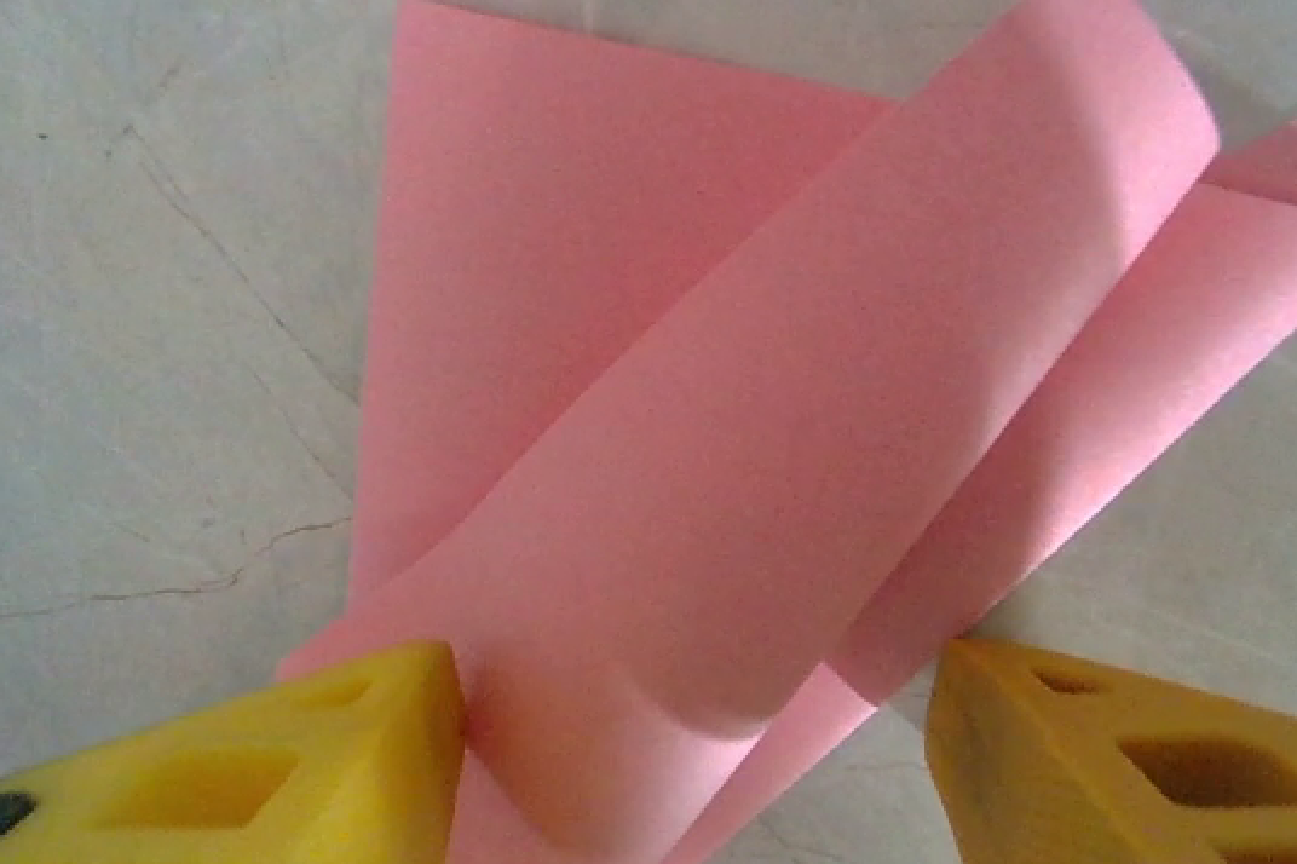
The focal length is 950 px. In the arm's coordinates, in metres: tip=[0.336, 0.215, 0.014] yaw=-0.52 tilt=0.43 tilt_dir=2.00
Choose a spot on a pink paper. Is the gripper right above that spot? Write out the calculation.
Pink paper: pixel (693, 533)
Where the gripper would land: (701, 691)
Offset right in the picture ≈ 0.001 m
Offset up in the picture ≈ 0.019 m
Picture right, in the arm's axes = (cos(yaw), sin(yaw)) = (cos(-0.52), sin(-0.52)) = (0.868, -0.497)
Picture up, in the arm's axes = (-sin(yaw), cos(yaw)) = (0.497, 0.868)
Move = offset right × picture right + offset up × picture up = 0.001 × (0.868, -0.497) + 0.019 × (0.497, 0.868) = (0.010, 0.016) m
Goal = tip + move = (0.336, 0.215) + (0.010, 0.016) = (0.346, 0.231) m
Length of the move = √(0.010² + 0.016²) = 0.019 m
Lined up (within 0.02 m)? 0.019 < 0.02, so yes
